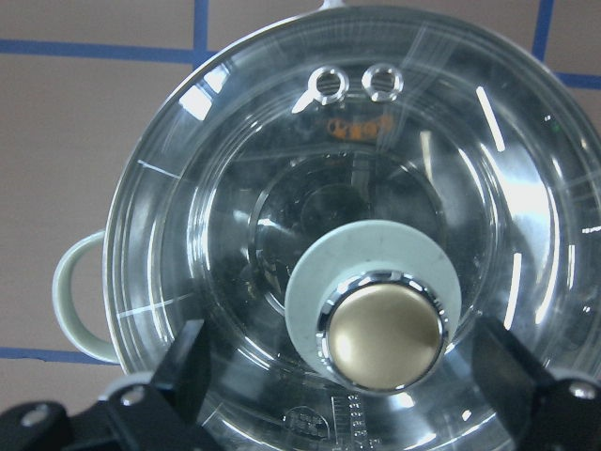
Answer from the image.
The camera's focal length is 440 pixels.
Distance, the spot at (213, 131) to the spot at (330, 344)? Answer in m.
0.121 meters

Checking: how far is the spot at (143, 177) from my camera right now? Answer in m.
0.201 meters

How much distance separates the camera from the spot at (421, 364)? Answer in m.
0.142 meters

If I'm looking through this camera, how far away is the spot at (213, 131)? Answer in m.
0.213 meters

Looking from the camera, how much further away is the spot at (554, 286) than the spot at (330, 344)? Answer in m.
0.066 meters

What's the camera depth reading for the spot at (364, 274)? Answer in m.
0.143 meters

Kindly provide the distance between the spot at (364, 274) and the spot at (554, 286). Answer in m.
0.120 meters

